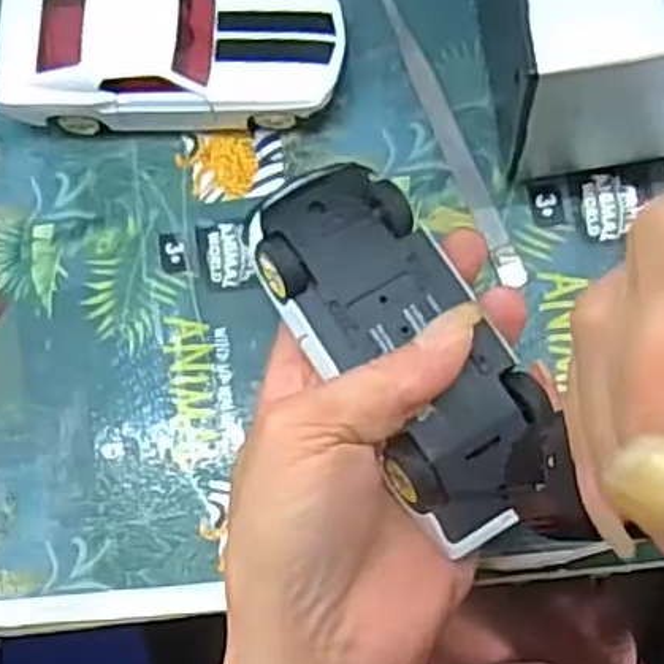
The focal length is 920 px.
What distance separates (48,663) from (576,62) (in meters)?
0.981

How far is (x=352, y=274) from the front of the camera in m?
0.293

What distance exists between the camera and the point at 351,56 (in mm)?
370

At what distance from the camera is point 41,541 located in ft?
1.098

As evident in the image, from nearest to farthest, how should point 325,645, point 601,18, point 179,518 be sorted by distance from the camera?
point 325,645, point 601,18, point 179,518

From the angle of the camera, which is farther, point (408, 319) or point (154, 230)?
point (154, 230)

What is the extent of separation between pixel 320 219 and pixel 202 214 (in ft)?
0.252

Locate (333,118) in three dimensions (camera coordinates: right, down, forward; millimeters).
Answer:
(0, -81, 365)

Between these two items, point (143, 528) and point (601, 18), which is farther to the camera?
point (143, 528)

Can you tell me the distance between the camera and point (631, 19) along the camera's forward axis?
276 mm

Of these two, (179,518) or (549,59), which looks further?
(179,518)

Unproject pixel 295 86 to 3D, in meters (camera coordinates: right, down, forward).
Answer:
(-0.014, -0.088, 0.345)

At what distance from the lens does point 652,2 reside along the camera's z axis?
27.6cm

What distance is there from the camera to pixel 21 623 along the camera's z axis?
328 millimetres

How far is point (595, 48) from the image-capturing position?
27.6cm

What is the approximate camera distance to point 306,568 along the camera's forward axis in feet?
0.802

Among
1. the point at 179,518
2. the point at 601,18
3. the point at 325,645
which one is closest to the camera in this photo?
the point at 325,645

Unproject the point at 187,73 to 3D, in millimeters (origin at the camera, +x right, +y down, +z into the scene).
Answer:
(-53, -92, 343)

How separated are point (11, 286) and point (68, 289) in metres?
0.023

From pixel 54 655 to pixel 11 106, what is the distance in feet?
2.810

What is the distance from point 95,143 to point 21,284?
0.210 ft

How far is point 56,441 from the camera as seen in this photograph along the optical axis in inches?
13.60

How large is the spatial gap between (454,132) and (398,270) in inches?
3.37
